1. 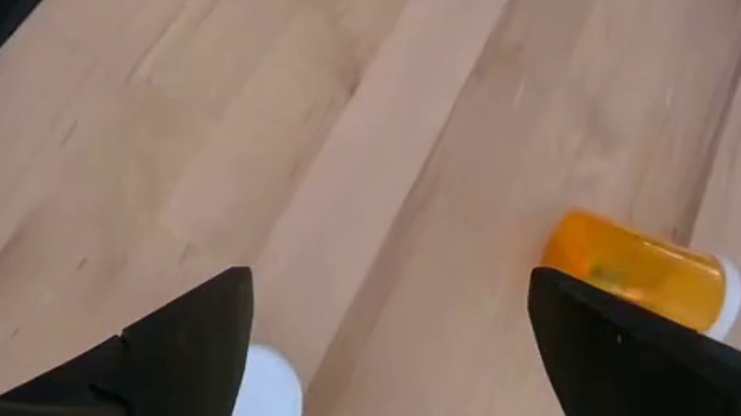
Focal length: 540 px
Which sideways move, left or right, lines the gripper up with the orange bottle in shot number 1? right
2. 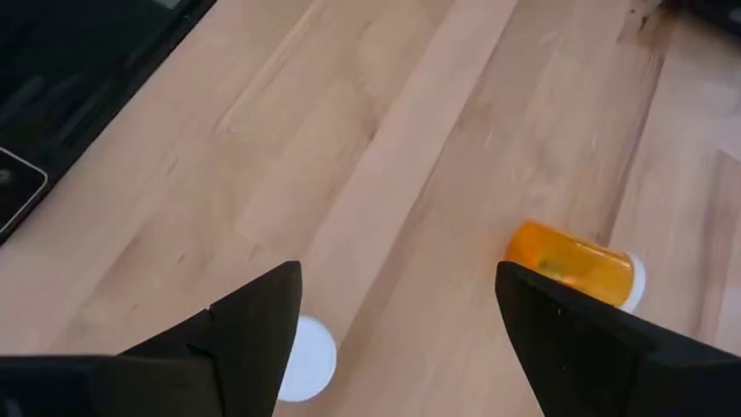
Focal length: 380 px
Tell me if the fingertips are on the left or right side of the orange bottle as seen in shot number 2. left
